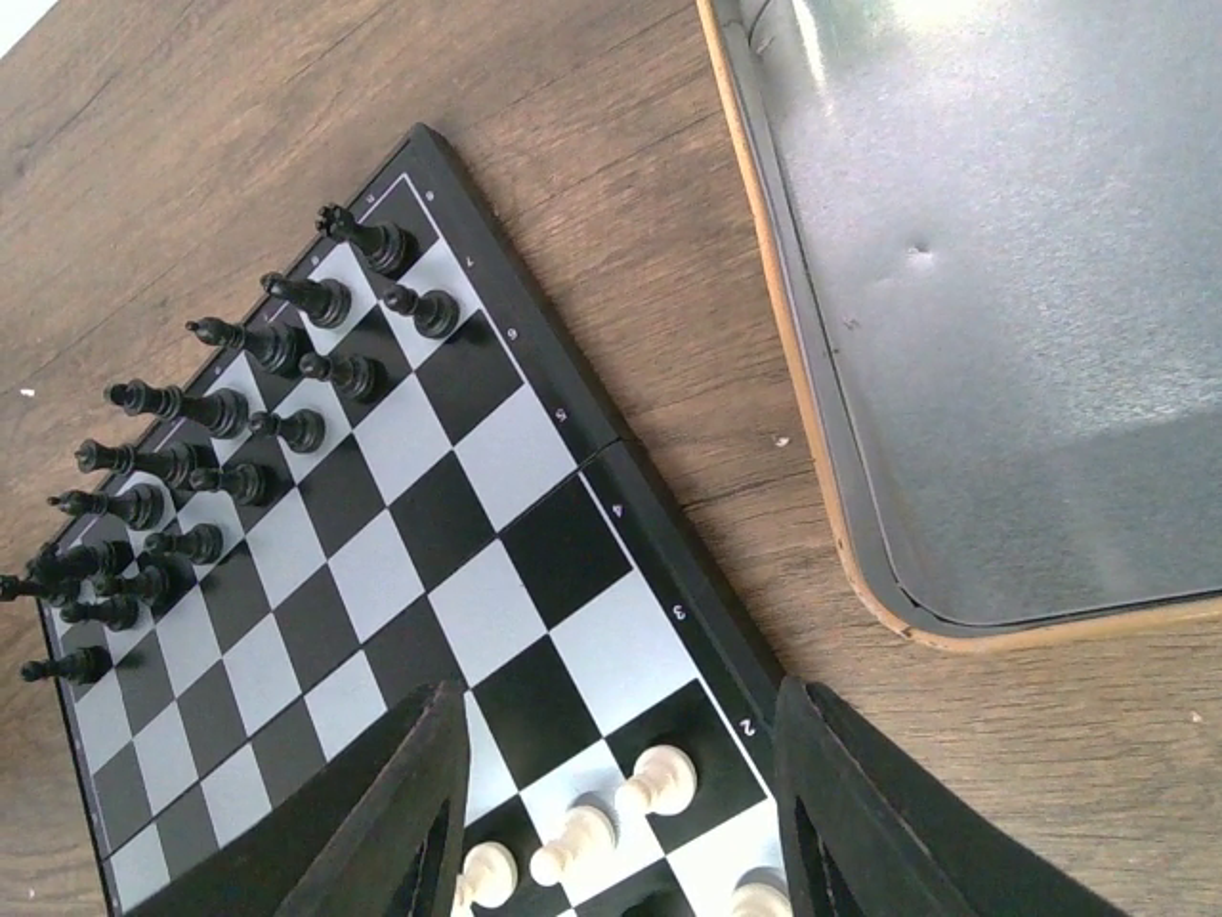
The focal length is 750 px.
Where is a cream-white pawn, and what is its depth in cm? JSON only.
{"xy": [659, 788], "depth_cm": 17.4}
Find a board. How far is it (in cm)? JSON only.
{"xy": [482, 533], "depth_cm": 22.1}
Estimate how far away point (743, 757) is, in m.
0.177
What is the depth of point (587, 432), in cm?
20.9
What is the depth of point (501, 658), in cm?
21.2
